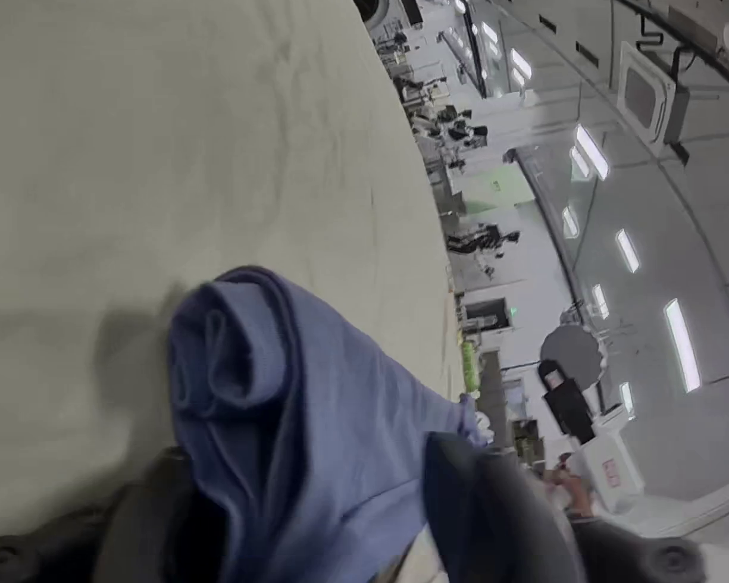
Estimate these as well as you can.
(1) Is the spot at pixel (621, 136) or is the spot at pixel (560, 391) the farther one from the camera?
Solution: spot at pixel (621, 136)
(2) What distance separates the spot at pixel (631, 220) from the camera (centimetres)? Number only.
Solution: 642
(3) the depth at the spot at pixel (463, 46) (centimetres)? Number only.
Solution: 654
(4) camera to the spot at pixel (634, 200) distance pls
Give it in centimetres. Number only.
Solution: 612
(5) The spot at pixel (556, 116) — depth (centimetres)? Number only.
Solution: 626
